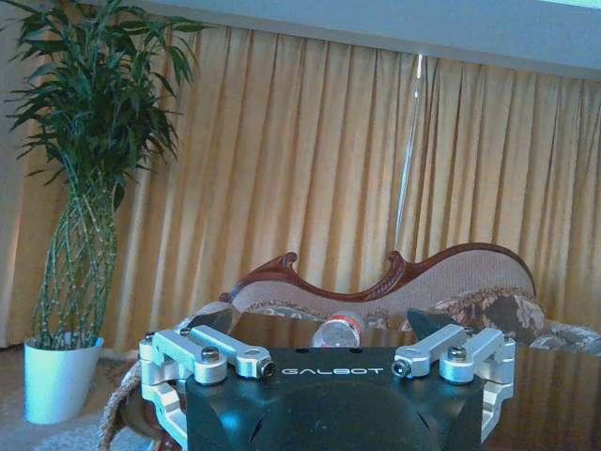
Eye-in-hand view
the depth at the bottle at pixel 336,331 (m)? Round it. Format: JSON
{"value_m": 0.54}
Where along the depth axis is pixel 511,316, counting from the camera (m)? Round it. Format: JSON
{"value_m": 1.71}
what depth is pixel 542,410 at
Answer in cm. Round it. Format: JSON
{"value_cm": 47}
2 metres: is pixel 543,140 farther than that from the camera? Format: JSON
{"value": true}
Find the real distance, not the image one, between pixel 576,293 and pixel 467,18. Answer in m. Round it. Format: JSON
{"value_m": 2.01}
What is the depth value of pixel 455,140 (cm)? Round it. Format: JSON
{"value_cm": 259}
